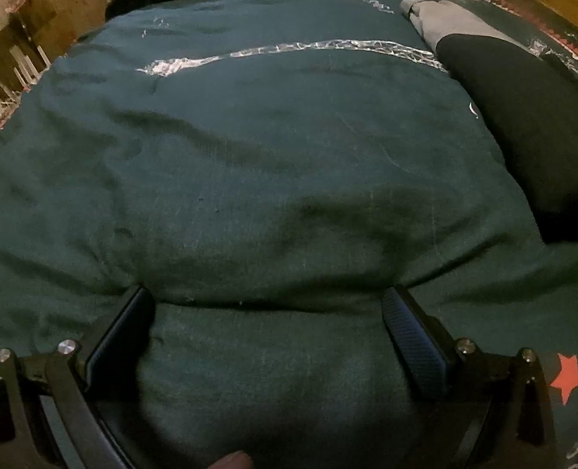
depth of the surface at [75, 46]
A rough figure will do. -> Approximately 350 millimeters
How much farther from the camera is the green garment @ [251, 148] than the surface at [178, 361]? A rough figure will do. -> Approximately 48 millimeters
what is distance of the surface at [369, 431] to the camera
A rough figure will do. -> Approximately 70 millimeters
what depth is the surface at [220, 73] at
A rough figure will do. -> Approximately 194 millimeters
